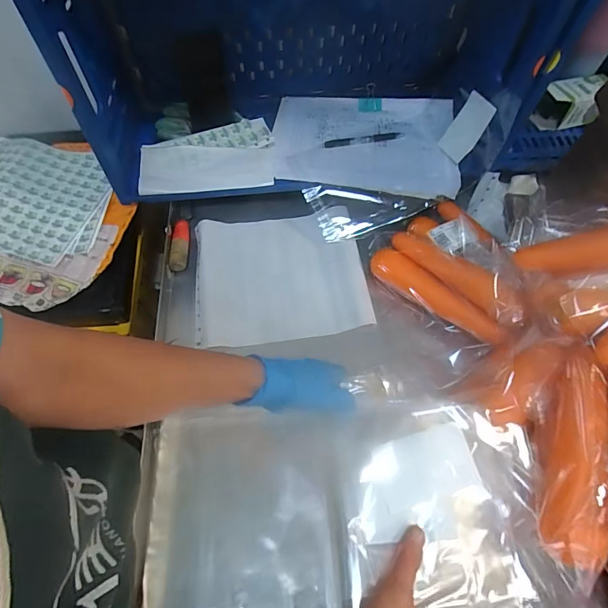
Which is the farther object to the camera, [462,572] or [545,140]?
[545,140]

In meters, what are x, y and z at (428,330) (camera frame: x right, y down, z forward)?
(0.172, 0.030, 0.592)

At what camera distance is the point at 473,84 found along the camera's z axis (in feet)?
2.056

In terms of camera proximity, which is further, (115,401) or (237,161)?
(237,161)

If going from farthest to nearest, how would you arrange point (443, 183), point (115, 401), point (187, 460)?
point (443, 183), point (187, 460), point (115, 401)

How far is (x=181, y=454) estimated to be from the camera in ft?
1.685

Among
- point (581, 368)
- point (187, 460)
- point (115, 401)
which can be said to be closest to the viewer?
point (115, 401)

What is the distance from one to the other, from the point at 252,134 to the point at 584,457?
59.0 cm

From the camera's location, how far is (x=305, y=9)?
583 mm

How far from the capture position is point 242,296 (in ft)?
2.029

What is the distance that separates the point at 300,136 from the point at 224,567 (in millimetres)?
589

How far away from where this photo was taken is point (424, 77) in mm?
700

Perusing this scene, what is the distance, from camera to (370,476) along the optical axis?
46.0 cm

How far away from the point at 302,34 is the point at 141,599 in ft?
2.555

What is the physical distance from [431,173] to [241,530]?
548 millimetres

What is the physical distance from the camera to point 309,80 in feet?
2.275

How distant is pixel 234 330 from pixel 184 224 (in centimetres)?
18.7

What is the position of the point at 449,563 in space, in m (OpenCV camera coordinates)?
(0.136, 0.240, 0.441)

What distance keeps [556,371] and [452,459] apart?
5.74 inches

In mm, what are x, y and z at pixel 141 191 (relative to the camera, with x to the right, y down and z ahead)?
(-251, -176, 596)

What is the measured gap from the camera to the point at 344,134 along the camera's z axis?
0.670 meters

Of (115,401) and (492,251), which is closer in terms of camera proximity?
(115,401)

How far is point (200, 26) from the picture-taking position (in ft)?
1.856
